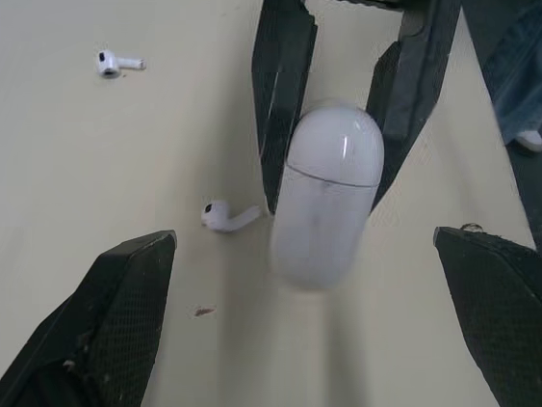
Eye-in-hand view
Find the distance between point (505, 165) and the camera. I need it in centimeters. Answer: That's 24.0 centimeters.
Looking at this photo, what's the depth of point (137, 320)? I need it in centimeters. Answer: Roughly 7.4 centimeters from the viewpoint.
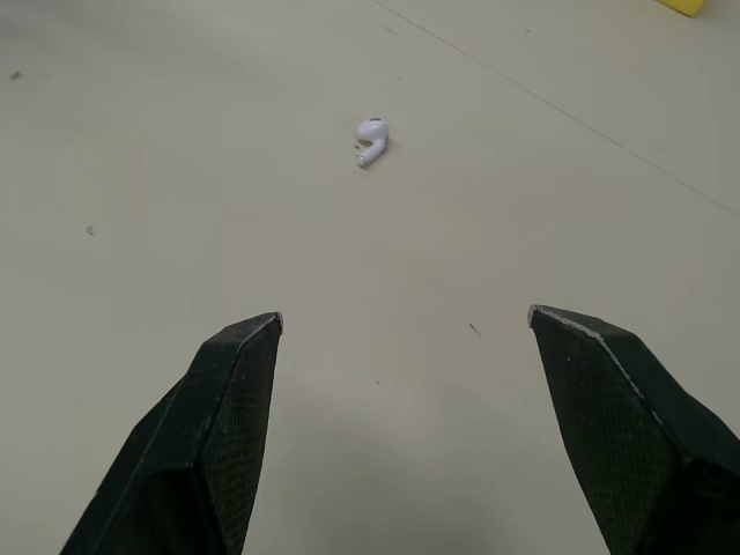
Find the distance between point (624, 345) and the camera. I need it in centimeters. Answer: That's 7.3 centimeters.
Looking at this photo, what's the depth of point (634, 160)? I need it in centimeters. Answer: Roughly 30.1 centimeters from the viewpoint.
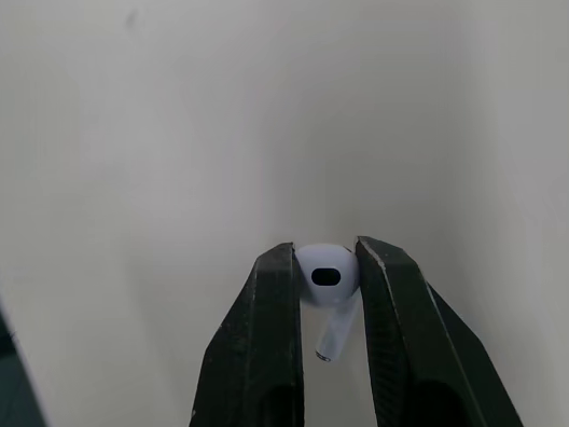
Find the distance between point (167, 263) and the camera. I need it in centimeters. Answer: That's 11.6 centimeters.
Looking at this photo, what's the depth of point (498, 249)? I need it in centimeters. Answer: Roughly 12.0 centimeters from the viewpoint.
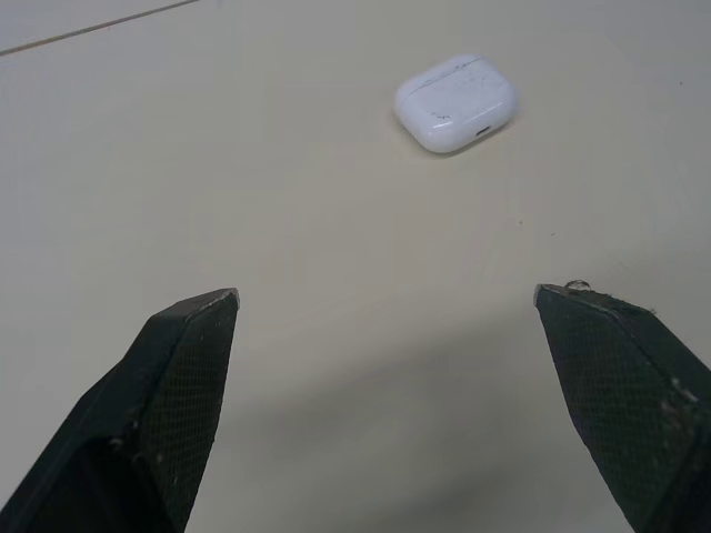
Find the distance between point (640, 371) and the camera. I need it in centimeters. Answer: That's 6.6 centimeters.
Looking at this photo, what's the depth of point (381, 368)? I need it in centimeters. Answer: Roughly 13.5 centimeters from the viewpoint.
